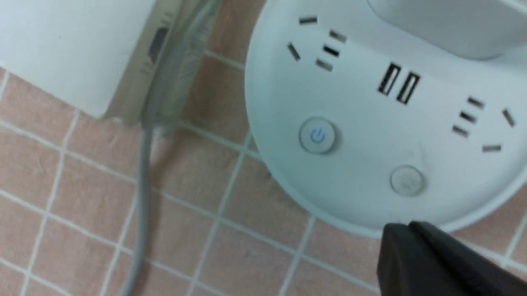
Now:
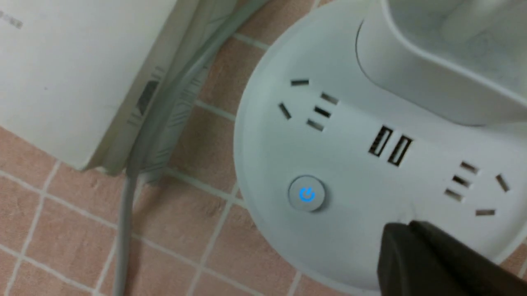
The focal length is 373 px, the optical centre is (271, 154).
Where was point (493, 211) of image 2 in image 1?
[499, 147]
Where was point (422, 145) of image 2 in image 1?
[430, 82]
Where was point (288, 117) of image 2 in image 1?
[297, 58]
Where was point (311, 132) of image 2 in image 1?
[320, 73]
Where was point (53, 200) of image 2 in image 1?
[73, 157]
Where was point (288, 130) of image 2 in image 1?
[297, 71]
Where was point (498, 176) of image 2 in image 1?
[504, 111]
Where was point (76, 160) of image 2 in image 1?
[95, 108]
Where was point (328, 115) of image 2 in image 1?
[337, 54]
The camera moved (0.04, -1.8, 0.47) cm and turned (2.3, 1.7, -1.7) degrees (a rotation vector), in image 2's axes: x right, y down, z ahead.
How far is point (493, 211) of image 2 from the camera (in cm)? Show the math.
Same point in image 1: (499, 147)
Lens distortion: small
With the camera's turn undone = (499, 147) rotated by (-2.3, -1.7, 1.7) degrees = (484, 168)
Parallax in y = 168 - 211 = -43 px
Pixels from centre = 168 - 154 = 14 px
Depth = (focal length * move down - pixels from centre * move ahead) / parallax = (373 * (-1.8) - 14 * 0.47) / (-43) = (-671.4 - 6.58) / (-43) = -677.98 / (-43) = 15.8 cm
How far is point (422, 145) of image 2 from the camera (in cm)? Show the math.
Same point in image 1: (430, 82)
Lens distortion: small
With the camera's turn undone = (430, 82) rotated by (-2.3, -1.7, 1.7) degrees = (418, 103)
Parallax in y = 103 - 145 = -42 px
Pixels from centre = 103 - 154 = -51 px
Depth = (focal length * move down - pixels from centre * move ahead) / parallax = (373 * (-1.8) - (-51) * 0.47) / (-42) = (-671.4 - (-23.97)) / (-42) = -647.43 / (-42) = 15.4 cm
